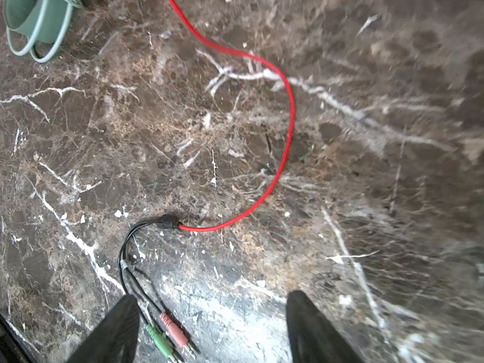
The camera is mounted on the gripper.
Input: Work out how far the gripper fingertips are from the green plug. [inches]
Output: 7.1
